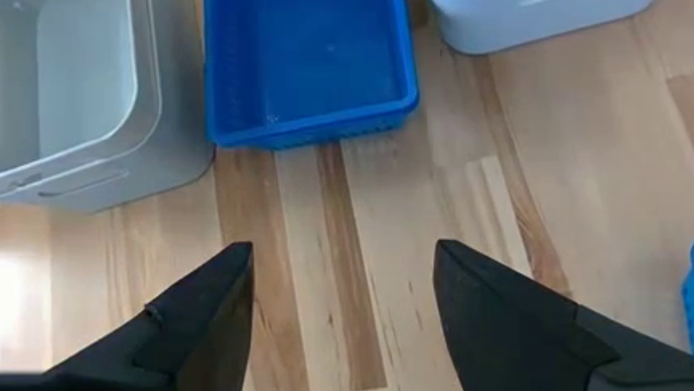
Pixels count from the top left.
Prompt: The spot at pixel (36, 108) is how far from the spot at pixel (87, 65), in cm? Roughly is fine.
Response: 5

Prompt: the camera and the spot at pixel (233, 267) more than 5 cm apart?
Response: yes

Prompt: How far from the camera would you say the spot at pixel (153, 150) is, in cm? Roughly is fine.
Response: 29

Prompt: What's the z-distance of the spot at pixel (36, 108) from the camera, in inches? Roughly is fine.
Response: 14

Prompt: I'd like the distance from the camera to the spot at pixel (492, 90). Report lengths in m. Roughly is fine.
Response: 0.31

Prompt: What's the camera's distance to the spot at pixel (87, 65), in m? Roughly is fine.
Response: 0.38

